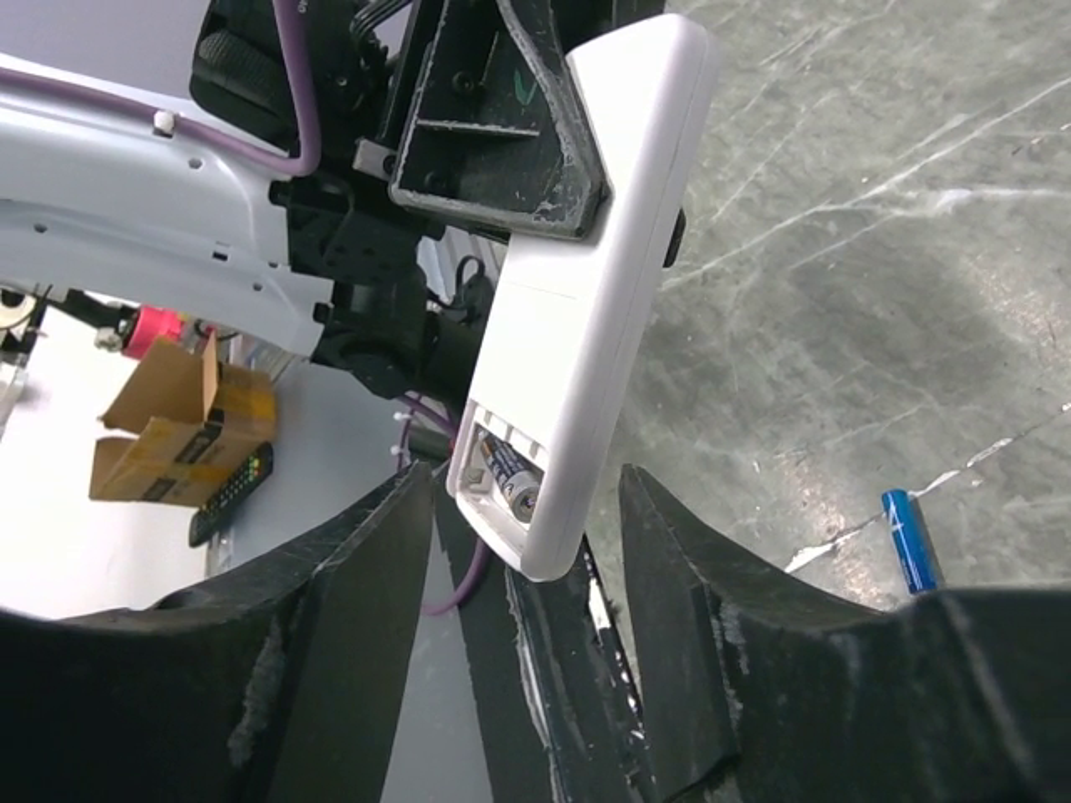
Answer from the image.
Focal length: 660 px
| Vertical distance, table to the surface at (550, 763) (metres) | 0.000 |
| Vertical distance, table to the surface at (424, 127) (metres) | 0.232 |
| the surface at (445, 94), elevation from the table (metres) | 0.231 |
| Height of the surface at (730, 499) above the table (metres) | 0.000 |
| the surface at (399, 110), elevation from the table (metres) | 0.236 |
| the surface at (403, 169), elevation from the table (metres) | 0.231 |
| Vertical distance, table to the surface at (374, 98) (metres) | 0.219 |
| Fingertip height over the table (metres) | 0.206 |
